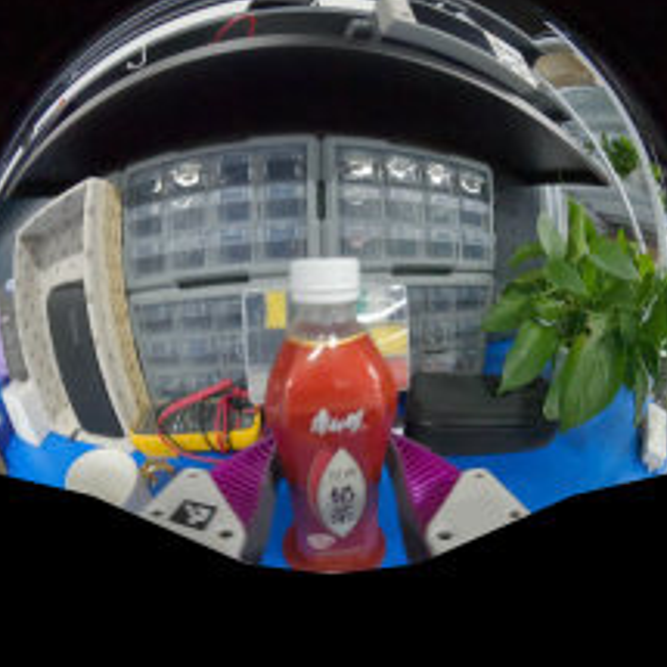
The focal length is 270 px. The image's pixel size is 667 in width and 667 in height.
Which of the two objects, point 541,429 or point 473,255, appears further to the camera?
point 473,255

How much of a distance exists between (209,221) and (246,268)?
79 mm

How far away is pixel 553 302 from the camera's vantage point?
0.24 metres

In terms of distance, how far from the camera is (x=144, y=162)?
23.6 cm

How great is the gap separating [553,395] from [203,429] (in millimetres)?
371

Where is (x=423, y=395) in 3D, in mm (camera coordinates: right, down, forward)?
(101, 70, 287)

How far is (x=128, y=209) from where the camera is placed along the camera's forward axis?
256 mm

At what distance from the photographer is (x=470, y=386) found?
29.2 centimetres

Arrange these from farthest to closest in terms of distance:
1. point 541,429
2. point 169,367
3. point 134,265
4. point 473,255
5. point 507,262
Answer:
point 507,262, point 473,255, point 169,367, point 134,265, point 541,429

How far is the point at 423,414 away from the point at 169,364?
1.109 feet

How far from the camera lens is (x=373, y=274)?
0.35m

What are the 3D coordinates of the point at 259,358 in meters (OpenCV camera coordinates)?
(-0.084, 0.028, 0.298)

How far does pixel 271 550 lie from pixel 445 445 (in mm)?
211

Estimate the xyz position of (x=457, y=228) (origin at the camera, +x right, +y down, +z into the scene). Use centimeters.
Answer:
(18.4, -15.5, 34.9)

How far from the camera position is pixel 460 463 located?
0.867 ft

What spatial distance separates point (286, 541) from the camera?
0.18 meters

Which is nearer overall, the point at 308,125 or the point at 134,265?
the point at 134,265

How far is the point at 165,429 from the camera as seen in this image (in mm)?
266

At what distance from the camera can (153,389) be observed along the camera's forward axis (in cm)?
33.9

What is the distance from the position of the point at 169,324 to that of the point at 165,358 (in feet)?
0.17

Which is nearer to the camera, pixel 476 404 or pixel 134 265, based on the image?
pixel 476 404

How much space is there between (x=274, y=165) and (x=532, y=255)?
404 mm

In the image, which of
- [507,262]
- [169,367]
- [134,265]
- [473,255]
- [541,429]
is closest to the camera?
[541,429]
